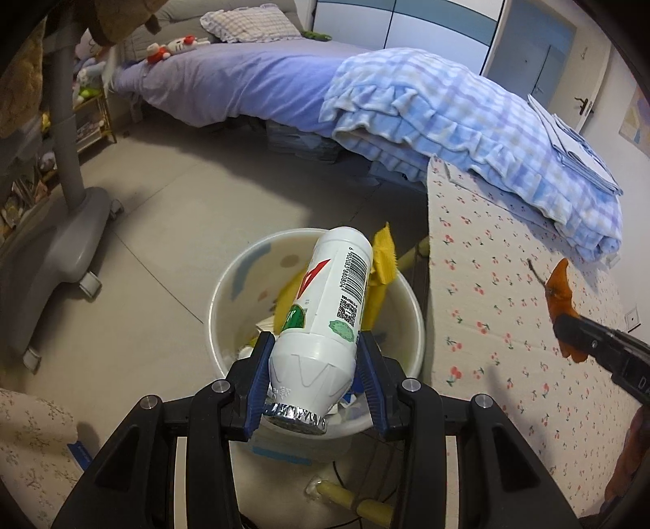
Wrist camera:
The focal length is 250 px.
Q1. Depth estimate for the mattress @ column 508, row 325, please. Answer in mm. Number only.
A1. 218

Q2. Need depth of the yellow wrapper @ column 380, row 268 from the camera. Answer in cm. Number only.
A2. 18.7

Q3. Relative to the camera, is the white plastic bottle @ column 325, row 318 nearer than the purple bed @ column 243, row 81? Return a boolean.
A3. True

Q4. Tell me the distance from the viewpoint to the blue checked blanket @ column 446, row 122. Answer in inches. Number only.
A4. 13.4

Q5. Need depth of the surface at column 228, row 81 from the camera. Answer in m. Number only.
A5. 0.553

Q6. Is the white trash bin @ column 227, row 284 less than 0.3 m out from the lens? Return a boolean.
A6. True

